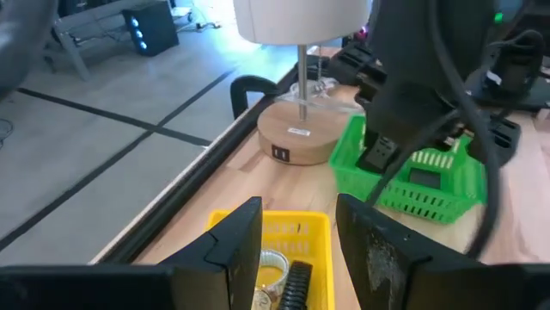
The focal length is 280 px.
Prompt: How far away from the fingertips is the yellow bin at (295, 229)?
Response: about 166 mm

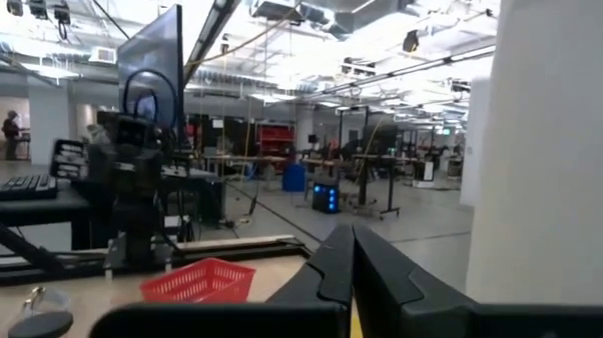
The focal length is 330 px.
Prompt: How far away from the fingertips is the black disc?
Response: about 351 mm

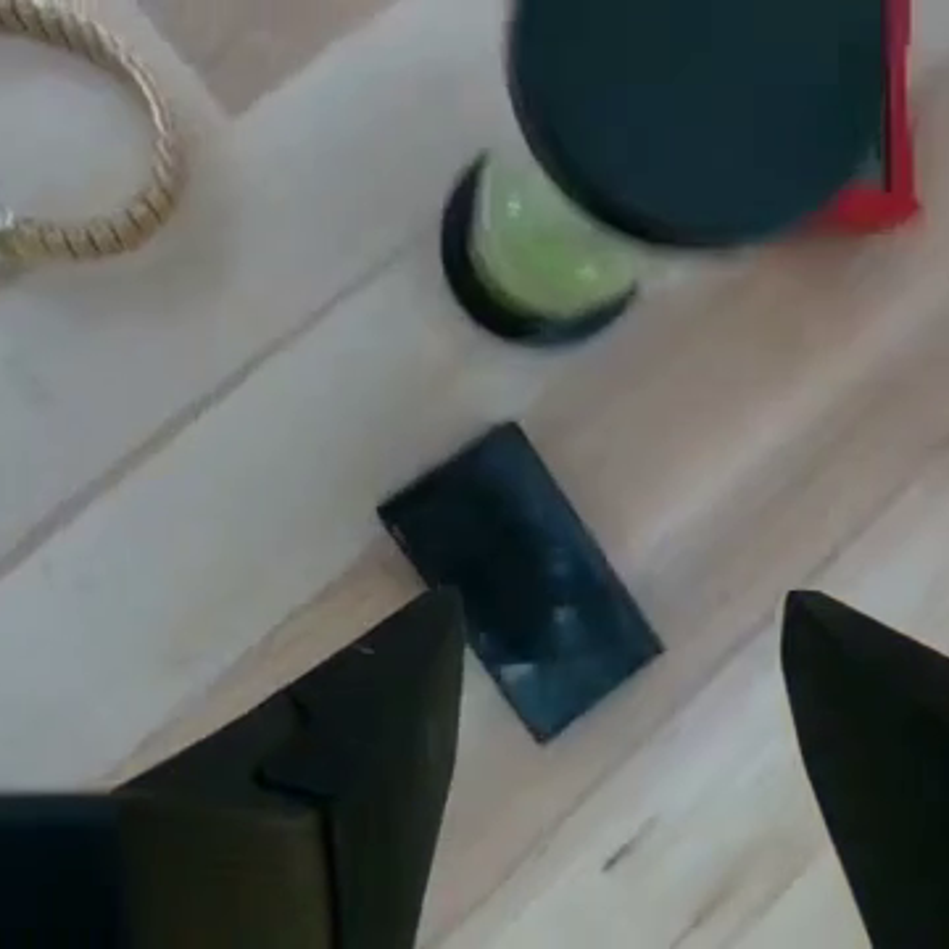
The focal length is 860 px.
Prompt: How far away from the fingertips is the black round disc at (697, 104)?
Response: about 63 mm

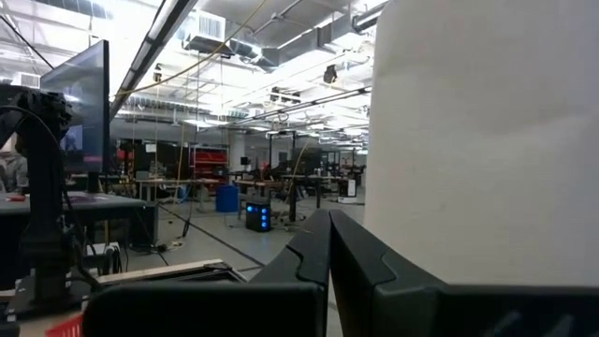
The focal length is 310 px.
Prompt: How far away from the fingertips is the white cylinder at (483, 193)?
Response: about 101 mm

